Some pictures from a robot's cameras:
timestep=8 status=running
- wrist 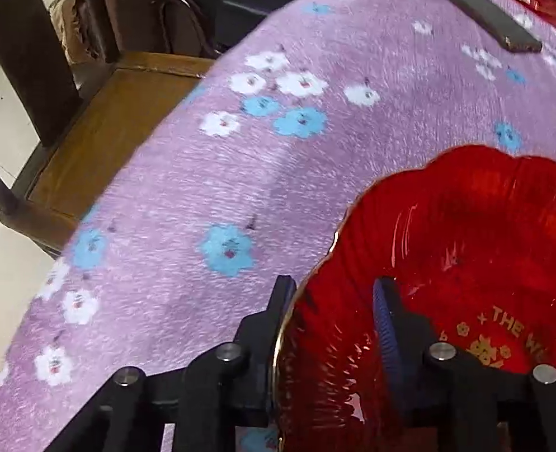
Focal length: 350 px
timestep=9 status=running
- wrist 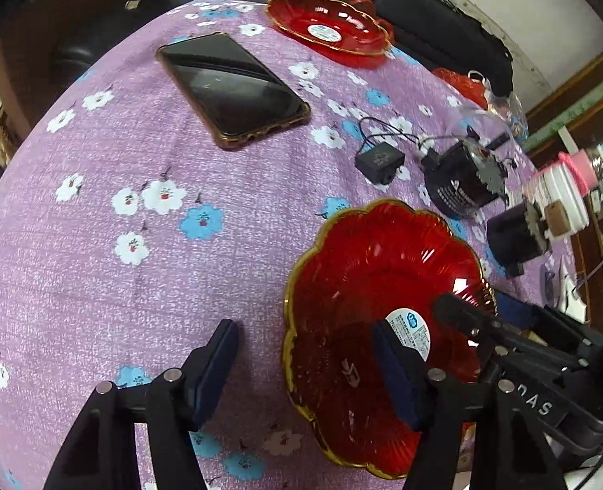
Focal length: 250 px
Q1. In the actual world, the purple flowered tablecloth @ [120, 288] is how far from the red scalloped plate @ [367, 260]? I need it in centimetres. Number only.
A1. 14.3

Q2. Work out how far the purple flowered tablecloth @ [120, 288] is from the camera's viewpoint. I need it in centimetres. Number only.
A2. 10.6

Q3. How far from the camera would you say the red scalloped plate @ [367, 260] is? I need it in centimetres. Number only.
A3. 15.1

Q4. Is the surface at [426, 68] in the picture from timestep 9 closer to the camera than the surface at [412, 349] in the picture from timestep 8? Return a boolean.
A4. False

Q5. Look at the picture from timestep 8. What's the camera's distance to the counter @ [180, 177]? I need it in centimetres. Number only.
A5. 15.7

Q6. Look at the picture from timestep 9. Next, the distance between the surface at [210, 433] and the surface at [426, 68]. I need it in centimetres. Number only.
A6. 134.1

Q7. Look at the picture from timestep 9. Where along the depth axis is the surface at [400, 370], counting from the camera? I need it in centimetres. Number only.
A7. 7.9

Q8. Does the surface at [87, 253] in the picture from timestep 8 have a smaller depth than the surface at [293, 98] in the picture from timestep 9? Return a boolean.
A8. True

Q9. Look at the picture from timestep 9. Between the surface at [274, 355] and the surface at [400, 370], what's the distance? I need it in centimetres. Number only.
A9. 6.7

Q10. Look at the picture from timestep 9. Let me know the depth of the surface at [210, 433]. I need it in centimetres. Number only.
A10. 9.7

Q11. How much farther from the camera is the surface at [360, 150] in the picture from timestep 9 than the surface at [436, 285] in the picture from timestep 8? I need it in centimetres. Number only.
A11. 4.9

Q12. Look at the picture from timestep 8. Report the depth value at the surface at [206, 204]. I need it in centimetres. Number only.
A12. 15.1

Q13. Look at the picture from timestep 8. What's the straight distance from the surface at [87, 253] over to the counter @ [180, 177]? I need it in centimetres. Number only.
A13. 5.7

